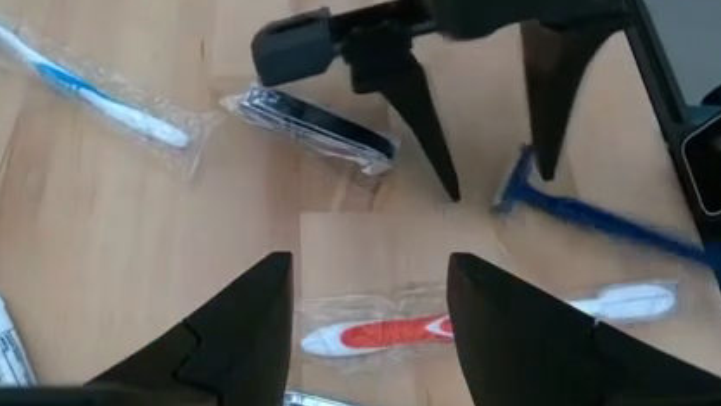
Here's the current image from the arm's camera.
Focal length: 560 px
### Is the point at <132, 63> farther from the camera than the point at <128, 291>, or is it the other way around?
The point at <132, 63>, it's more distant.

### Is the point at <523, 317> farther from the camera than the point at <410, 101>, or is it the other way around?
The point at <410, 101>, it's more distant.

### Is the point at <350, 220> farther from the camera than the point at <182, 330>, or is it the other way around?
The point at <350, 220>, it's more distant.

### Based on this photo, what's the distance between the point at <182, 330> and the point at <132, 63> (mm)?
Approximately 251 mm.

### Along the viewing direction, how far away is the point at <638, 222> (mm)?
Depth: 283 mm.

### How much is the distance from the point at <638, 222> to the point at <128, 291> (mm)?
They're about 242 mm apart.

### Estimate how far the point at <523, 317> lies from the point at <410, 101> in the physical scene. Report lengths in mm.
About 168 mm, straight-line.

